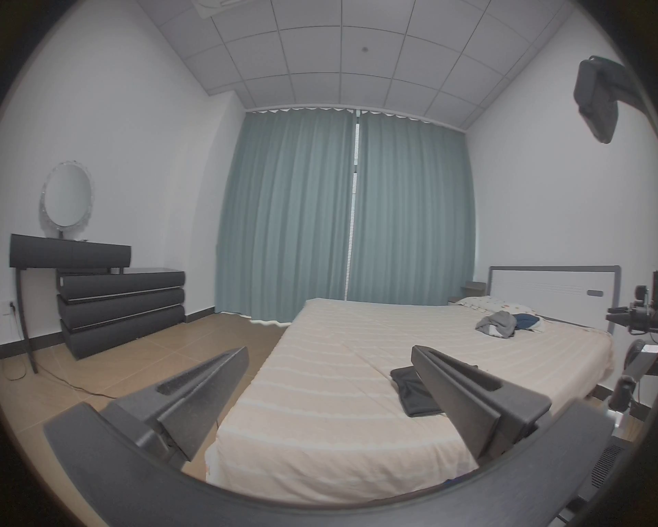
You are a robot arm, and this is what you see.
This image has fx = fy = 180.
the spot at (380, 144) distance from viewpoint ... 193.7 centimeters.
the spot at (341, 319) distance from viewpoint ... 103.9 centimeters.
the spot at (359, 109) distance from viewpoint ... 196.3 centimeters.
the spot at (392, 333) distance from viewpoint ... 83.8 centimeters.
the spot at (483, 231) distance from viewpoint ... 176.1 centimeters.
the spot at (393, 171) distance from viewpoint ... 192.3 centimeters.
